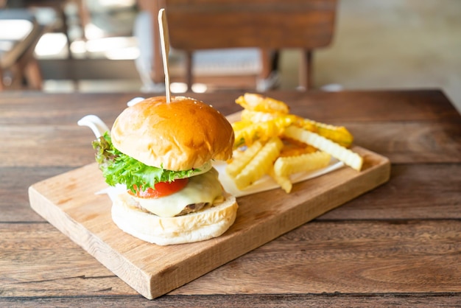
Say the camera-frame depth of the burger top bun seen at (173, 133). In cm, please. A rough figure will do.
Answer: 75 centimeters
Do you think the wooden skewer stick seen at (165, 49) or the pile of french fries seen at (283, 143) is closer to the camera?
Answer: the wooden skewer stick
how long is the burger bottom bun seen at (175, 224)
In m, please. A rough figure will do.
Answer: 0.10 meters
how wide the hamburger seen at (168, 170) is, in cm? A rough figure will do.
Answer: 10 centimeters
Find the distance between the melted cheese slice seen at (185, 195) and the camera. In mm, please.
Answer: 776 millimeters
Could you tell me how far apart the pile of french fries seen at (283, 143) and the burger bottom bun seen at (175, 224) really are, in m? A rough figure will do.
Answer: 0.21 meters
